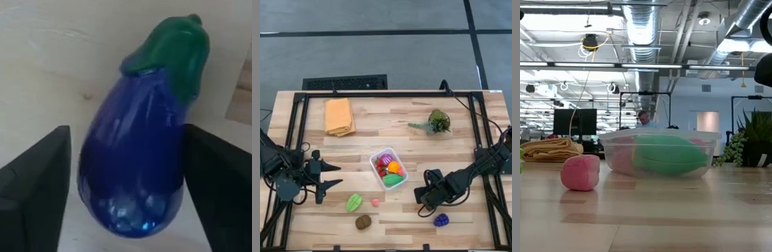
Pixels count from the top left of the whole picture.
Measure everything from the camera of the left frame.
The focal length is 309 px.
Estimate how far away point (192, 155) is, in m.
0.09
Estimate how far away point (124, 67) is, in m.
0.10
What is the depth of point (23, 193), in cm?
6.1
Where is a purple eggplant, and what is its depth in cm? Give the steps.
Location: (145, 151)
Opposite edges: (96, 114), (182, 129)
Span in the image = sqrt((182 - 96)^2 + (129 - 114)^2) = 87 px
True span: about 2.7 cm
Depth = focal length * true span / span in the image = 309 * 2.7 / 87 = 9.6 cm
